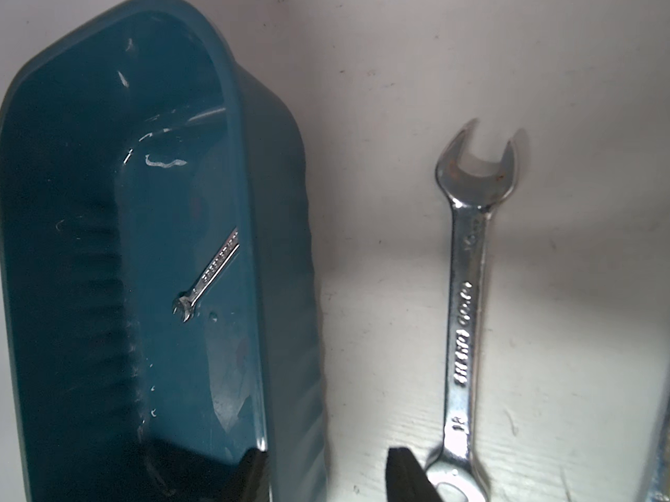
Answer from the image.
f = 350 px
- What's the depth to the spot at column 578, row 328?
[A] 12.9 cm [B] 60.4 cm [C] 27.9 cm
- A
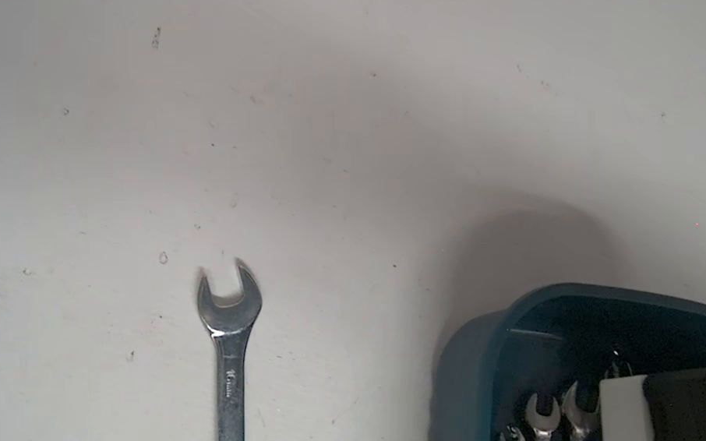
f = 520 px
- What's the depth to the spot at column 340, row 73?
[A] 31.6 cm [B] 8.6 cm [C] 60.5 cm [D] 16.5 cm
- A
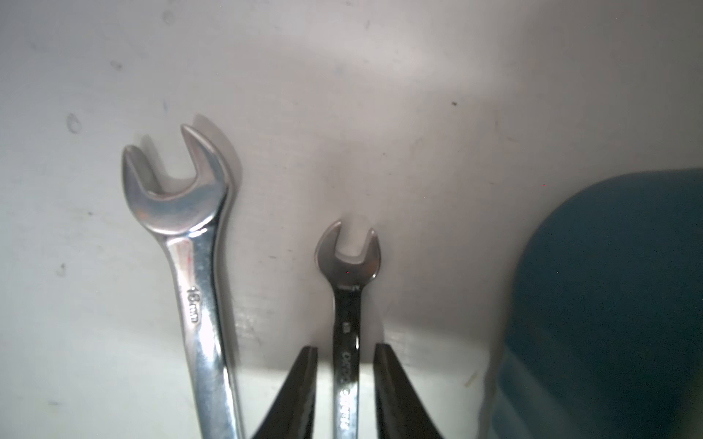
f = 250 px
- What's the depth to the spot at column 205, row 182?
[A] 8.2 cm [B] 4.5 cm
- A
